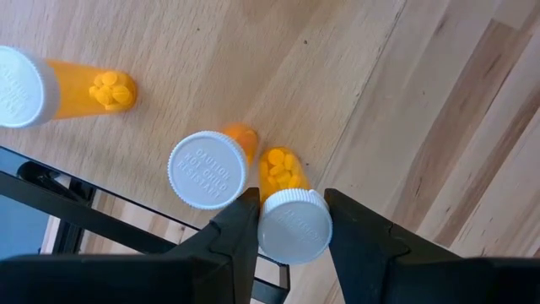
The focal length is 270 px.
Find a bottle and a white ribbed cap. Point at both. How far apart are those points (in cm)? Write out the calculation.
Bottle: pixel (51, 89), depth ≈ 9.1 cm
White ribbed cap: pixel (208, 165), depth ≈ 9.1 cm
Difference in the image plane ≈ 5.9 cm
Depth difference = 9.1 - 9.1 = 0.0 cm
Distance = √(difference in the image plane² + depth difference²) = √(5.9² + 0.0²) = 5.9 cm
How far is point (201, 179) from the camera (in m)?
0.092
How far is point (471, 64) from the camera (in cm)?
27.0
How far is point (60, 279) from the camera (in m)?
0.034
